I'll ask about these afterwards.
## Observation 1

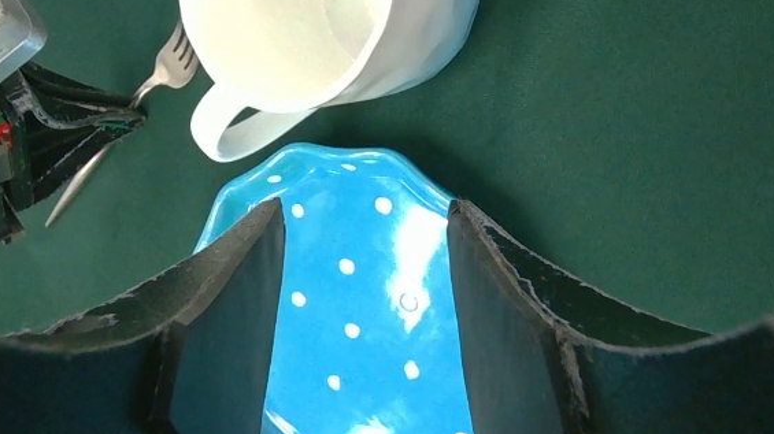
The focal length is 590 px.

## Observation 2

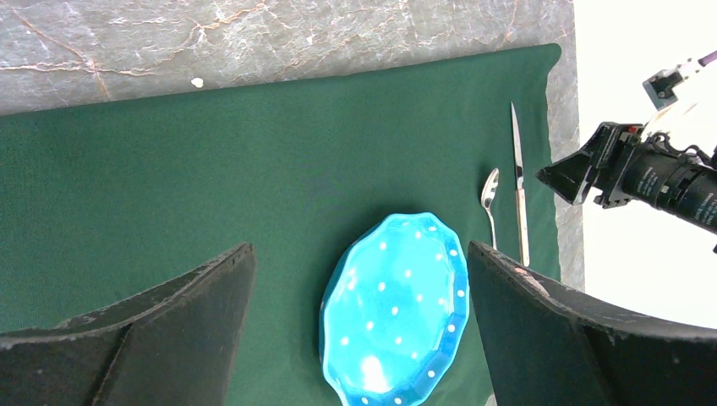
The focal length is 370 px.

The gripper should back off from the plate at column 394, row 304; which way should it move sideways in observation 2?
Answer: left
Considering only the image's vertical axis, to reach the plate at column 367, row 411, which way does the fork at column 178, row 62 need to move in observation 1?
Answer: down
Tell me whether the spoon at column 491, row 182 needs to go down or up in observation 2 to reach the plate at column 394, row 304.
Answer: down
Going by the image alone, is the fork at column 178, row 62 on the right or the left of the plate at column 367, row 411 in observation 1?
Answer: left
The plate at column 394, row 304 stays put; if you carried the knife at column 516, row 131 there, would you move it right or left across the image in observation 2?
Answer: left
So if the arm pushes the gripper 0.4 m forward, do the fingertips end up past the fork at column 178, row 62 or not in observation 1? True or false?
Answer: true
